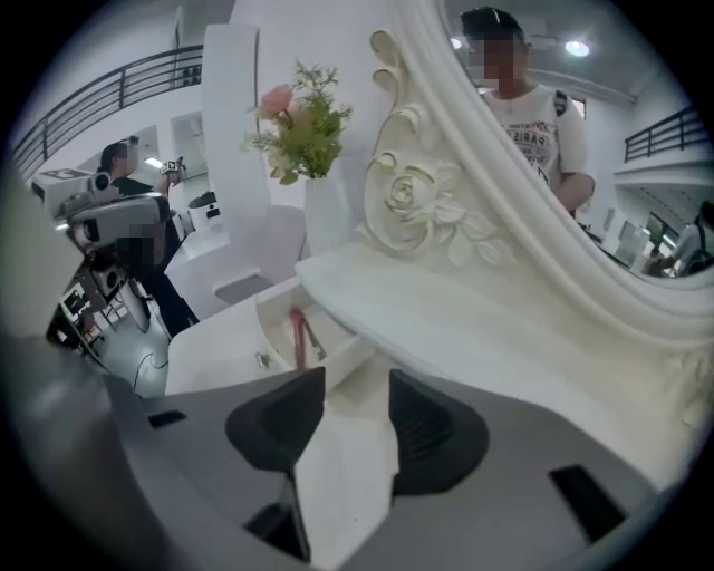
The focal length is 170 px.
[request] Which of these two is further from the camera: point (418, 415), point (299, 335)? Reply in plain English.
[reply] Point (299, 335) is more distant.
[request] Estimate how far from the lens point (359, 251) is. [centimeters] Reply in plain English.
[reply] About 28.4 centimetres from the camera.
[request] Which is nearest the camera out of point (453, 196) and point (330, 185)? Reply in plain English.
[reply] It's point (453, 196).
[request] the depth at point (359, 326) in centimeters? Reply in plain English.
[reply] I'd estimate 15.6 centimetres.
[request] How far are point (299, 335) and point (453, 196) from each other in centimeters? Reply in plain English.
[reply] The distance is about 26.8 centimetres.
